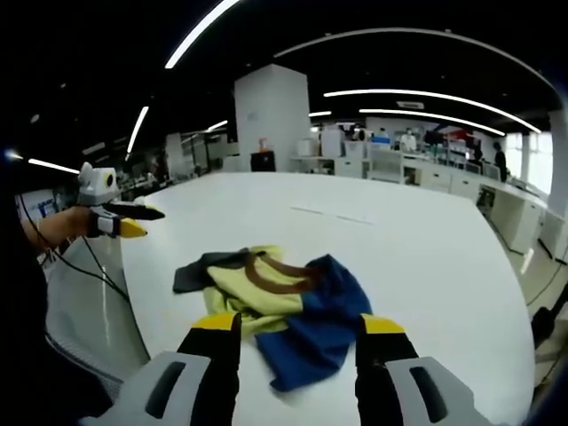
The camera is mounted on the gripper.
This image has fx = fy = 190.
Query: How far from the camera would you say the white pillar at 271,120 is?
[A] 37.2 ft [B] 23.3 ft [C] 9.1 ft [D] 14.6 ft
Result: C
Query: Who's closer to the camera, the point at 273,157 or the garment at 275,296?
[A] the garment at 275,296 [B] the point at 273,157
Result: A
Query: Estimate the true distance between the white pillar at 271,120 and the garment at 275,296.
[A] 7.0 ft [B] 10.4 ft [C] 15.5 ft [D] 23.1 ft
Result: B
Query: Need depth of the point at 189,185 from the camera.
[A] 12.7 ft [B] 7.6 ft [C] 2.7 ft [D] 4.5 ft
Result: D
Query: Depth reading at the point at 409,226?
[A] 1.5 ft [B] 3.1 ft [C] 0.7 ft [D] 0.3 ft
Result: A
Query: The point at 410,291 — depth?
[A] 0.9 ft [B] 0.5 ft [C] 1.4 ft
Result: A
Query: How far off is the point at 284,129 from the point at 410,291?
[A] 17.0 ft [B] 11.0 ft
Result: B
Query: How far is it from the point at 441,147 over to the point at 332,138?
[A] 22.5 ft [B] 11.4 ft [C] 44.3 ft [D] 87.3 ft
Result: B
